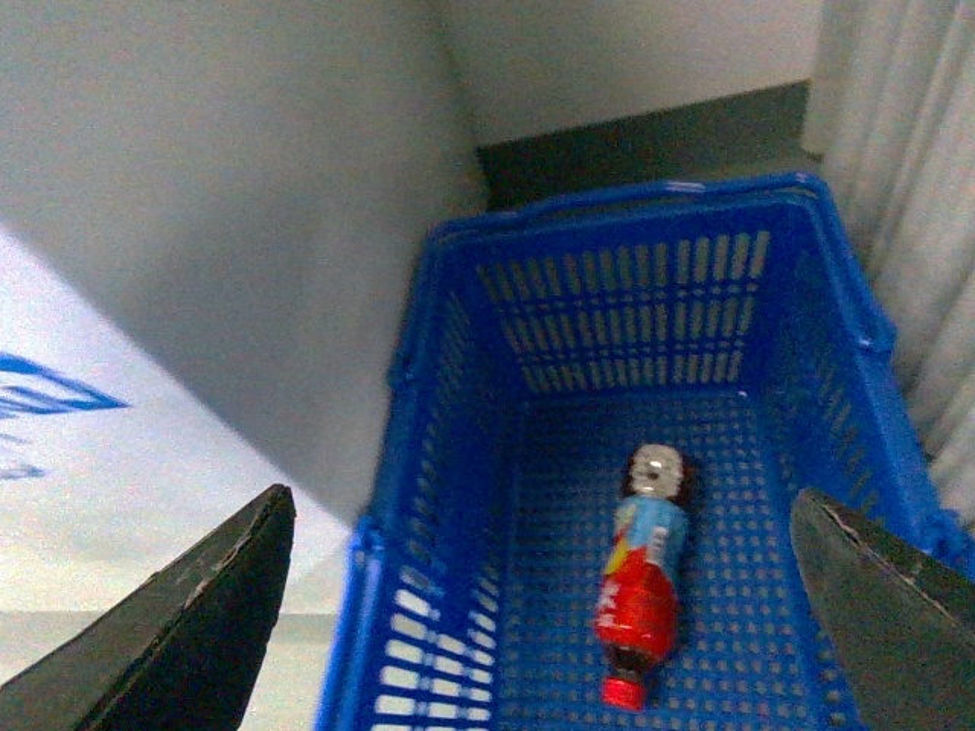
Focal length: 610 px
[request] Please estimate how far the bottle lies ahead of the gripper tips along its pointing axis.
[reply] 10.5 inches
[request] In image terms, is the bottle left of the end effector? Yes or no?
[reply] no
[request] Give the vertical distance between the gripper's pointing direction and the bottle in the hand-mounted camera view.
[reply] down 13.4 inches
